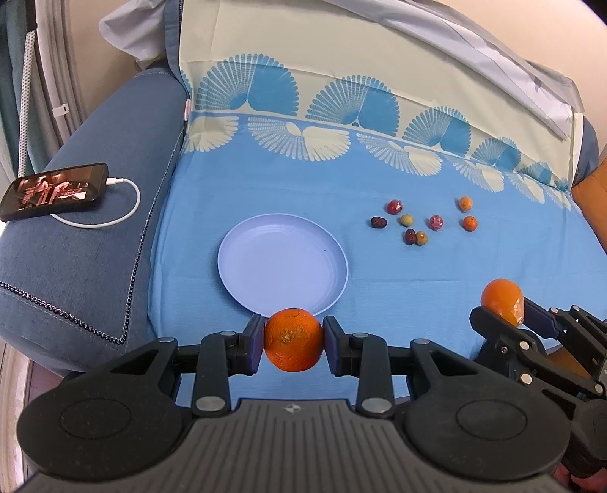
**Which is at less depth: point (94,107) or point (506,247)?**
Point (506,247).

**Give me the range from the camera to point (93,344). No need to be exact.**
Around 9 inches.

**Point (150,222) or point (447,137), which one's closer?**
Point (150,222).

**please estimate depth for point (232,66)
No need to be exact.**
Around 22 inches.

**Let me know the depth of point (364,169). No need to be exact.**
Around 26 inches.

